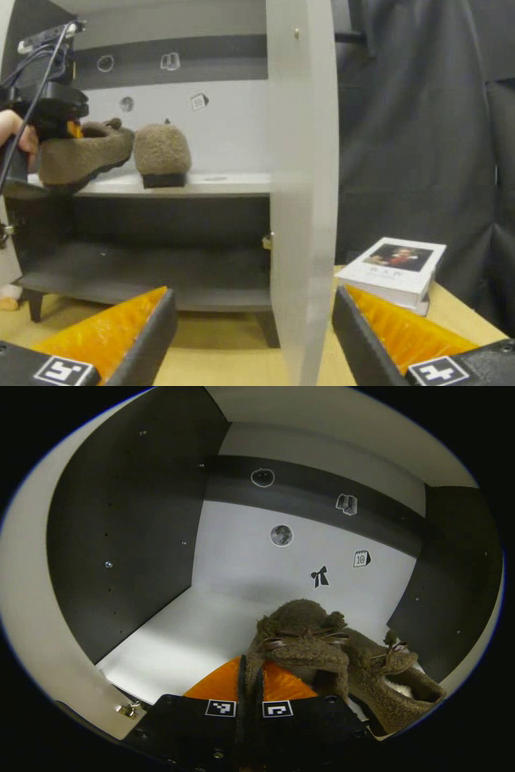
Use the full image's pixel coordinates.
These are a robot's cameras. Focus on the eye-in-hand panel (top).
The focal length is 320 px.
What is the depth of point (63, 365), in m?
0.065
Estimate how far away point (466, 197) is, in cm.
90.9
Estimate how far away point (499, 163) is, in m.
0.833
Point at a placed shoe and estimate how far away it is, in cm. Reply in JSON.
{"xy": [162, 154], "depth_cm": 35.8}
